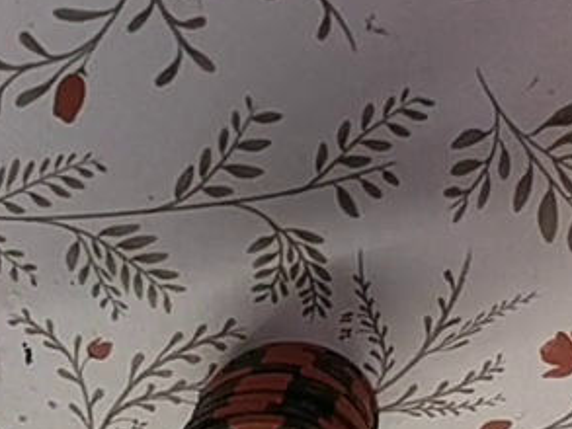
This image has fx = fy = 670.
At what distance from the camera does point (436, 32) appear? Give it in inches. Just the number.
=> 5.1
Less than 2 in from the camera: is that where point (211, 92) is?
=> Nope.
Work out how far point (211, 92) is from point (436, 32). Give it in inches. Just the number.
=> 1.9
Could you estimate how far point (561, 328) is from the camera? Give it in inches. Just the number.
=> 5.6
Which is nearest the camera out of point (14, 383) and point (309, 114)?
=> point (309, 114)
